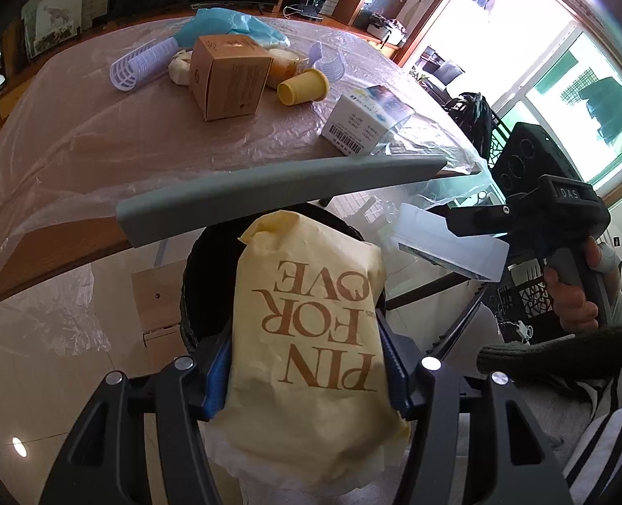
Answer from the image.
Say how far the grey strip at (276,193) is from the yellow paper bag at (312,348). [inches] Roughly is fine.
4 in.
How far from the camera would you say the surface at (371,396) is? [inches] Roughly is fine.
3 in.
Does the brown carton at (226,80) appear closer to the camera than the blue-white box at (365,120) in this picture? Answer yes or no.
Yes.
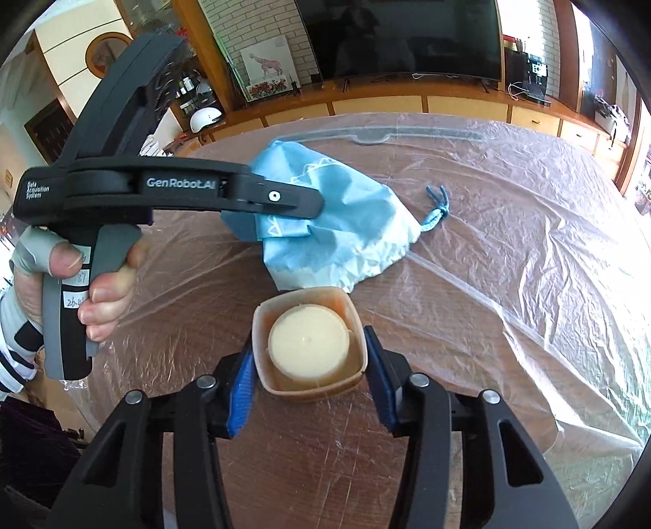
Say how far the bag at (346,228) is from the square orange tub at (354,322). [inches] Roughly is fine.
2 in.
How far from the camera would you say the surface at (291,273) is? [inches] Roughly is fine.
5 in.
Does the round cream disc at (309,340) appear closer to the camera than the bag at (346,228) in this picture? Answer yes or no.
Yes.
